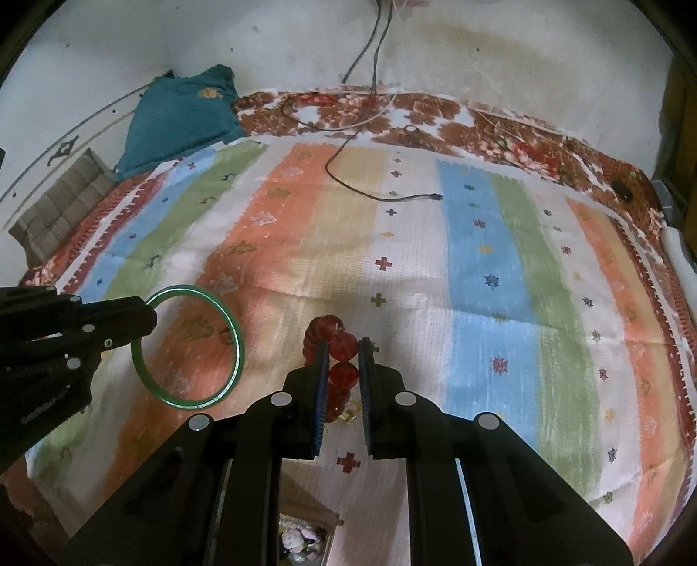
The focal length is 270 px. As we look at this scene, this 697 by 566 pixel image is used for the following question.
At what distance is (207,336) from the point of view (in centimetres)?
26.0

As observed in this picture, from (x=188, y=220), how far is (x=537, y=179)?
75.9 centimetres

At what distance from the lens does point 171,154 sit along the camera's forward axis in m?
0.548

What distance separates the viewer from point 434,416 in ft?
0.223

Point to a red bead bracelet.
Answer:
[342,344]

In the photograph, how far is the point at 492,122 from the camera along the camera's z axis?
60.0cm

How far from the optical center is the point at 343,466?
189 millimetres

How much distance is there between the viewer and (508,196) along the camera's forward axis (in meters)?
0.438

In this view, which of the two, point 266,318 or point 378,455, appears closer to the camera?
point 378,455

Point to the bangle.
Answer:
(238,347)

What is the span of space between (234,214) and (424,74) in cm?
73.6

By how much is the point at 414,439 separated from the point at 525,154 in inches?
30.95

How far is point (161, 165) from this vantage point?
1.747ft

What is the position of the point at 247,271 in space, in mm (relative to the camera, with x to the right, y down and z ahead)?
(-126, -17, 320)

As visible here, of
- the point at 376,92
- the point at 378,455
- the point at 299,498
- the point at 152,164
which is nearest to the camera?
the point at 378,455

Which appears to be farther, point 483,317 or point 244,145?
point 244,145

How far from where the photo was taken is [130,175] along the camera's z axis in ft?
1.694

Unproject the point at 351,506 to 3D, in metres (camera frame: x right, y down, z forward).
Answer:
(0.003, 0.183, 0.165)

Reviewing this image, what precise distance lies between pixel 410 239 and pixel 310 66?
788 mm
